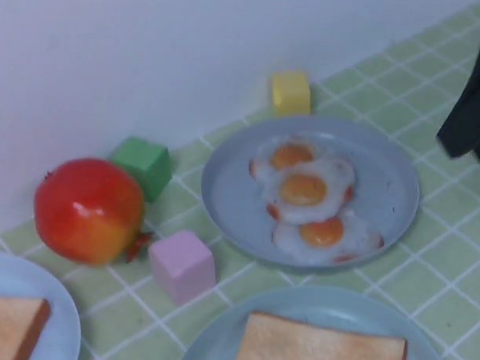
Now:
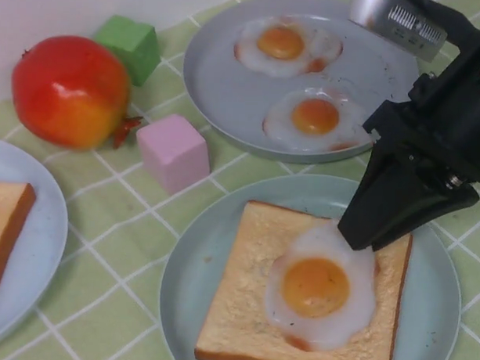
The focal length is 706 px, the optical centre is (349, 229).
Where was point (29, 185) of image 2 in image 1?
[45, 300]
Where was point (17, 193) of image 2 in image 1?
[34, 308]
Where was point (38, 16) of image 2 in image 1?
[60, 142]
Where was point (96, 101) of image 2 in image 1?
[113, 218]
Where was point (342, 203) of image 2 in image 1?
[341, 313]
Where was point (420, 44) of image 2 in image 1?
moved
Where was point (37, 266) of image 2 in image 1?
out of view
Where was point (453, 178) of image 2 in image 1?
moved
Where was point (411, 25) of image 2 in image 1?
moved
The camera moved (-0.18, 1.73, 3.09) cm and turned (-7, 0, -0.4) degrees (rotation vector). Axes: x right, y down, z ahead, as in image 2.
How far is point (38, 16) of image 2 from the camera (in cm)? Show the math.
In image 1: (60, 142)
Lens distortion: small
Without the rotation = (60, 142) rotated by (7, 0, 0.4) degrees = (54, 51)
Disparity in y = 51 - 16 = 35 px
Pixels from centre = 51 - 229 = -178 px
Depth = (focal length * move down - pixels from centre * move ahead) / disparity = (706 * 1.73 - (-178) * 3.09) / 35 = (1221.38 - (-550.02)) / 35 = 1771.4 / 35 = 50.6 cm
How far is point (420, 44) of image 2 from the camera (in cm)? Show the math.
In image 1: it moved, so can't triangulate
Depth ~ 39.5 cm
